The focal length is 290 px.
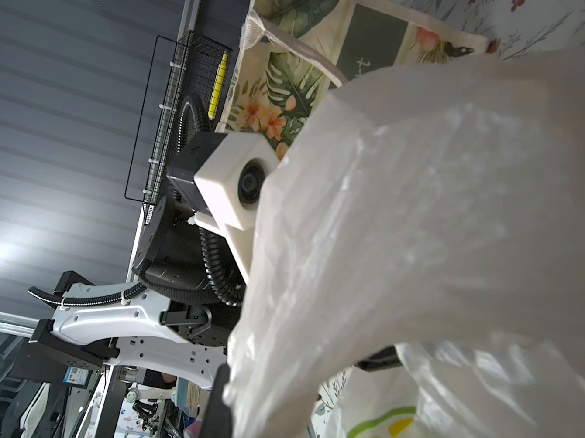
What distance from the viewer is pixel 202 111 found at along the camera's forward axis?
186mm

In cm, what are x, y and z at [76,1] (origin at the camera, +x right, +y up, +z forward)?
(-46.4, 44.2, 54.9)

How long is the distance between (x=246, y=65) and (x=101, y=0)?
1.779ft

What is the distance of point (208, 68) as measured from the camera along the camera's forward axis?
652 millimetres

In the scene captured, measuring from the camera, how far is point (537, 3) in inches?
12.44

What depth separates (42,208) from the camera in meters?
0.640

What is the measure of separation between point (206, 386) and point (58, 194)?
1.868ft

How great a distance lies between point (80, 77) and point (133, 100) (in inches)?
4.84

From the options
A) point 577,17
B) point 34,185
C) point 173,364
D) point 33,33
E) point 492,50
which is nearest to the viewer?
point 577,17

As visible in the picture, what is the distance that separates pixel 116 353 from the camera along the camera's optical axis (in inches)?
15.26

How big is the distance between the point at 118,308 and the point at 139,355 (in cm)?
14.1

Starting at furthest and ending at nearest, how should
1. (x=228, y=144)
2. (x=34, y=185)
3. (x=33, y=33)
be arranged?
1. (x=34, y=185)
2. (x=33, y=33)
3. (x=228, y=144)

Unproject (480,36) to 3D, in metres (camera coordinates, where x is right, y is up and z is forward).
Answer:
(0.194, 0.182, 0.351)

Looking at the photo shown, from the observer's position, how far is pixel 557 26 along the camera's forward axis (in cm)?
29.4

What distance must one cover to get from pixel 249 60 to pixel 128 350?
0.406 metres

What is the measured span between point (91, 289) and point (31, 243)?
520 mm

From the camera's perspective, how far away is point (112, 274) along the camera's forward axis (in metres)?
0.736

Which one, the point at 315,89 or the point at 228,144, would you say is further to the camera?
the point at 315,89

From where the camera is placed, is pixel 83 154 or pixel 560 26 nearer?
pixel 560 26

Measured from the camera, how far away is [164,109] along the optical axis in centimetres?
63.8

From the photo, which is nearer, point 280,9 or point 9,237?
point 280,9

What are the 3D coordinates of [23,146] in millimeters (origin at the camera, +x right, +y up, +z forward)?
(-639, 162, 591)

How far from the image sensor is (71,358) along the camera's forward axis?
0.348 m
